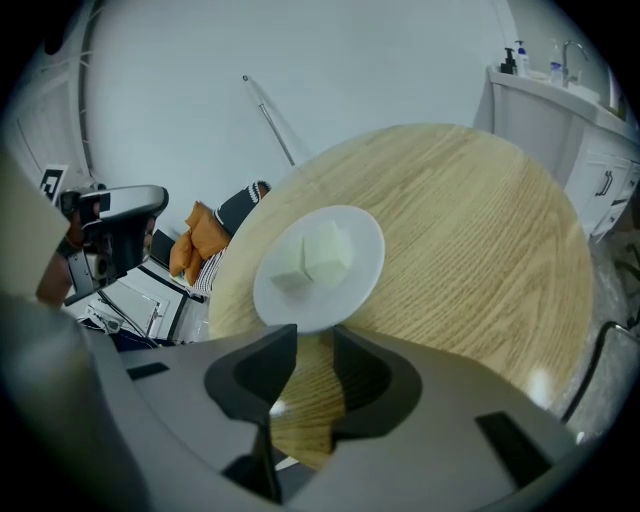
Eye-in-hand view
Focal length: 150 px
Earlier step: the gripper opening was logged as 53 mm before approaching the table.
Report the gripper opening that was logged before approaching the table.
The gripper opening was logged as 53 mm.
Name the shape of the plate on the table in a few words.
Round and flat
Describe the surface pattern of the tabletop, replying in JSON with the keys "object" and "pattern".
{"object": "tabletop", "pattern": "wood grain"}
Who's farther from the camera here, pixel 254,156 or the food blocks near 323,252? Answer in a sentence.
Comparing pixel 254,156 with the food blocks near 323,252, the object at greater depth is pixel 254,156.
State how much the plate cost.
The photo can't show what the plate cost, so I can't tell.
Would you say pixel 355,156 is behind pixel 319,347, depth-wise, from the camera's view?
Yes
